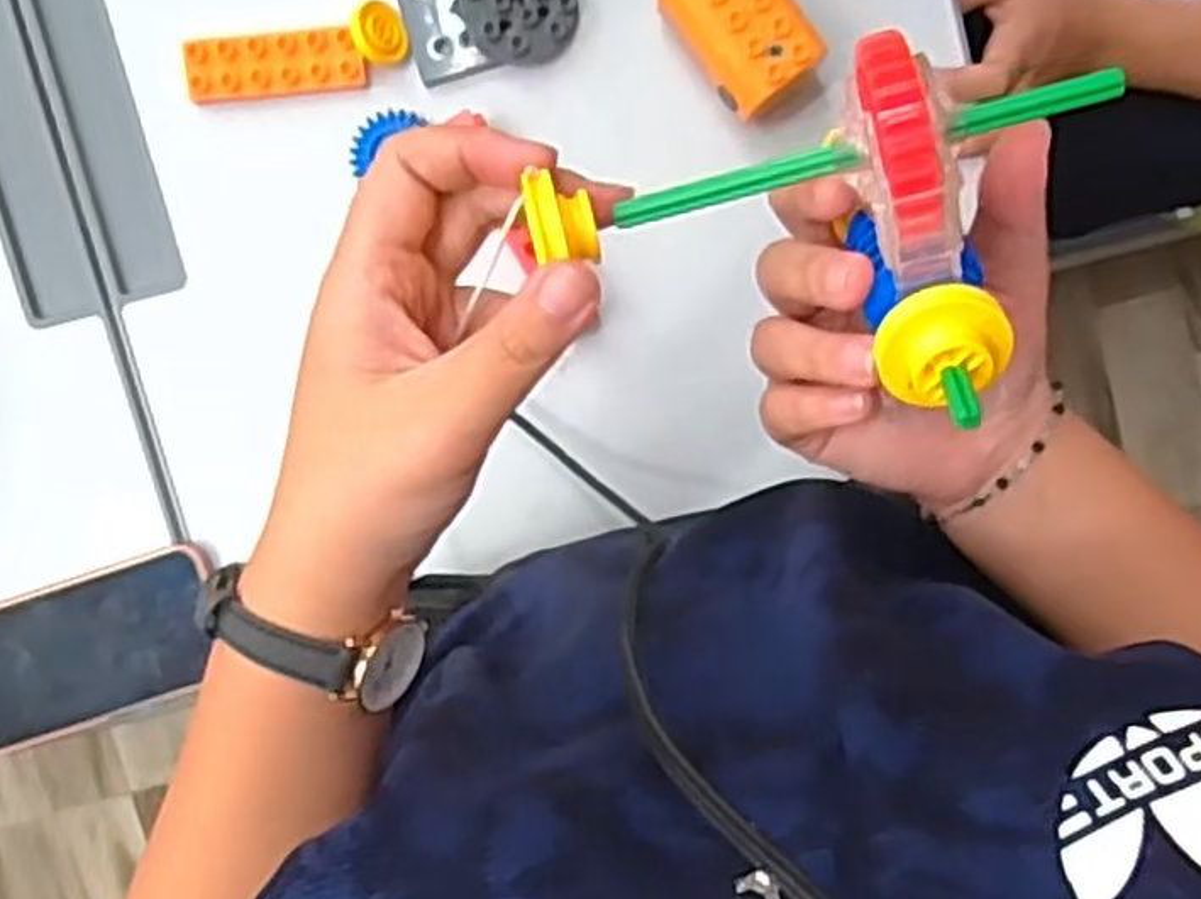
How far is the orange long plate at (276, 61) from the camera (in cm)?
59.8
